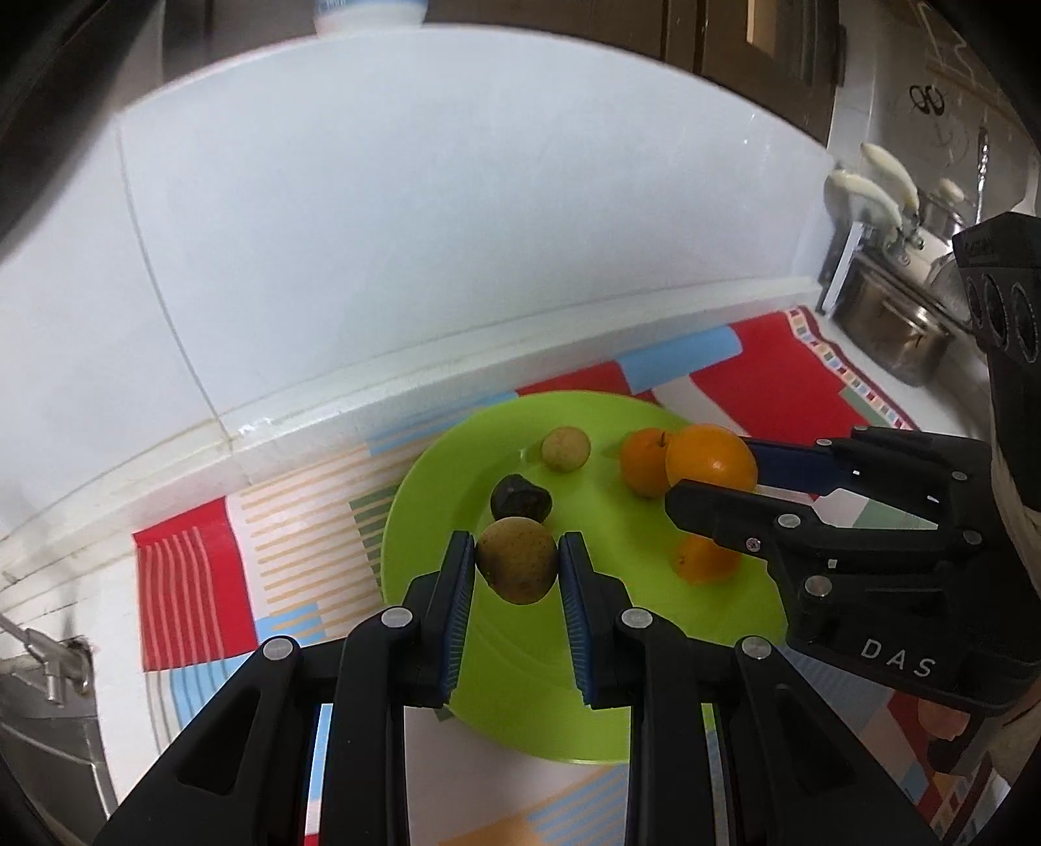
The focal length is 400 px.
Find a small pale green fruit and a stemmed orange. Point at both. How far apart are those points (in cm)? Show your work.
Small pale green fruit: at (566, 448), depth: about 22.8 cm
Stemmed orange: at (643, 461), depth: about 21.2 cm
Gap in the image plane: about 4.2 cm
Depth gap = 22.8 - 21.2 = 1.6 cm
Total distance = sqrt(gap in the image plane^2 + depth gap^2) = sqrt(4.2^2 + 1.6^2) = 4.5 cm
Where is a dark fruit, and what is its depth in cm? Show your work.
Position in the image: (520, 498)
Edges: (491, 496), (552, 499)
Size in pixels = sqrt((552 - 491)^2 + (499 - 496)^2) = 61 px
Physical size: about 3.1 cm
Distance from the camera = focal length * physical size / size in pixels = 400 * 3.1 / 61 = 20.3 cm
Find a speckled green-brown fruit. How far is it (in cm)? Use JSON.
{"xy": [518, 558], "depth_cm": 11.1}
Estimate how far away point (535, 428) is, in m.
0.248
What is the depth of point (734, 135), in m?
0.212
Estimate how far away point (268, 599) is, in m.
0.175
